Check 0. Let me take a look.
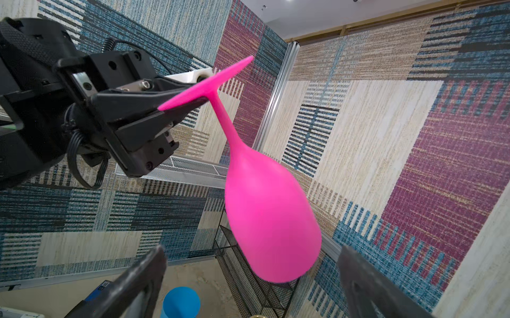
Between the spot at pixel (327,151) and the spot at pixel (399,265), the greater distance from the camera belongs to the spot at pixel (327,151).
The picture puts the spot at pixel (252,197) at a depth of 13.8cm.
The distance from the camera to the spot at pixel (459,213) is 32.8cm.
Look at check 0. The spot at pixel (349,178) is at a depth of 49.0cm.
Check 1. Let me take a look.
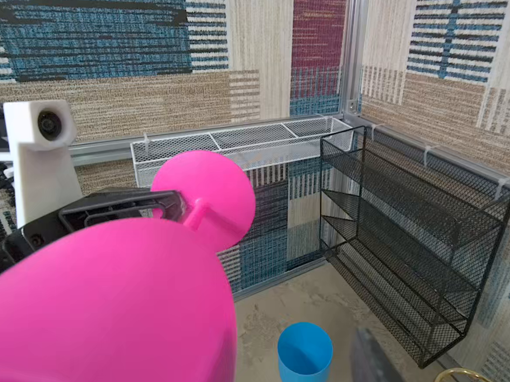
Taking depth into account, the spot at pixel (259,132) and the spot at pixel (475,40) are 40.1cm apart.
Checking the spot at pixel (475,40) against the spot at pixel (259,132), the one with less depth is the spot at pixel (475,40).
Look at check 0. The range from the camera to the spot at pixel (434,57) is 38.4cm.
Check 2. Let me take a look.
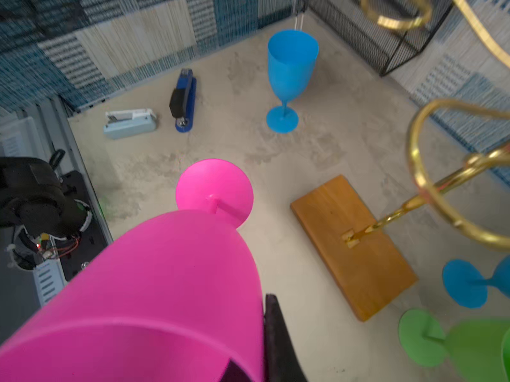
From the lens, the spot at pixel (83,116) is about 51.0cm away.
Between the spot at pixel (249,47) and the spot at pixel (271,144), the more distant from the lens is the spot at pixel (249,47).
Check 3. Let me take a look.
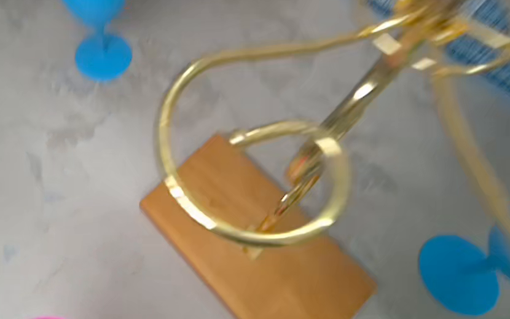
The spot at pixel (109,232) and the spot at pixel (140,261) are 4.4cm apart.
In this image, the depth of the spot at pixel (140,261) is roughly 42.1cm.
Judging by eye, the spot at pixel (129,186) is 45.0cm from the camera.
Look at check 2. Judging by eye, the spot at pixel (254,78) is 55.0cm from the camera.
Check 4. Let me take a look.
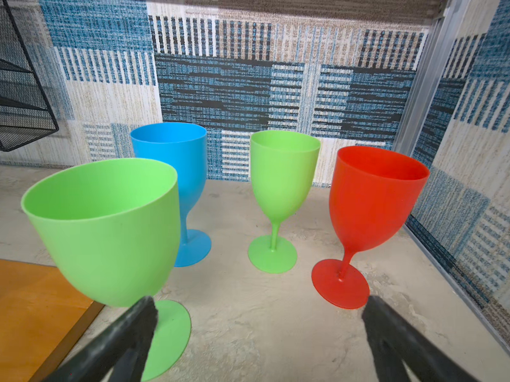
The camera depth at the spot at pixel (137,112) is 51.7cm.
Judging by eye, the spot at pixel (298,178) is 23.4cm from the camera.
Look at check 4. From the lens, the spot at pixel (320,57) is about 44.2cm away.
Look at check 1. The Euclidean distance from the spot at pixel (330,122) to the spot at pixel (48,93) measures 53.7cm.
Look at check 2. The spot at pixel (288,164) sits 45.7cm from the camera.
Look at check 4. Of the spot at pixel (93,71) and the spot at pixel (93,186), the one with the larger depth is the spot at pixel (93,71).
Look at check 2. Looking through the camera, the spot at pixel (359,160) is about 45.9cm away.
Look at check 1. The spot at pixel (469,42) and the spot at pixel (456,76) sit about 5.0cm from each other.
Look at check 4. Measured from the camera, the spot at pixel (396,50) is 42.5cm away.
